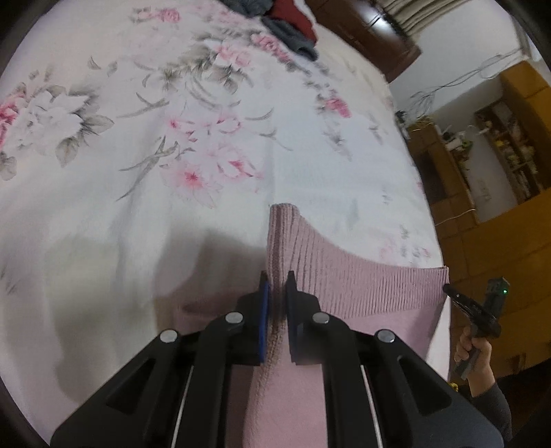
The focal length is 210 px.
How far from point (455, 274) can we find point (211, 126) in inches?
70.72

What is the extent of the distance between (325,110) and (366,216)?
27.5cm

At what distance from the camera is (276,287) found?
11.8 cm

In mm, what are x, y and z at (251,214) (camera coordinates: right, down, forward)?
(-28, -13, 235)

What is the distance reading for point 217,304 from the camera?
0.575 ft

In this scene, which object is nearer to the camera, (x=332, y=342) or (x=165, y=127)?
(x=332, y=342)

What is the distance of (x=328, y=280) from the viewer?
0.214 meters

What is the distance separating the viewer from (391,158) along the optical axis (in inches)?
24.02

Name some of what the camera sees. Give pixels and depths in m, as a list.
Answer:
- pink ribbed knit sweater (344, 276): 0.235 m

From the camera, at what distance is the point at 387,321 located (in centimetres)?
26.7

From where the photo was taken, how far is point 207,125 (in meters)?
0.234

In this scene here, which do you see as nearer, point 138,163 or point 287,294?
point 287,294

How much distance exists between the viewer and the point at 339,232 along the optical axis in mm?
318

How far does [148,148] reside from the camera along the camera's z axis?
178 mm

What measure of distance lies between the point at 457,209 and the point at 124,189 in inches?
77.01

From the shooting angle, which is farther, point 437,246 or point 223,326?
point 437,246

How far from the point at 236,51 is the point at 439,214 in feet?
5.965

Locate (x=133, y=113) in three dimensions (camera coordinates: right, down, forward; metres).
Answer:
(-0.161, -0.127, 0.172)
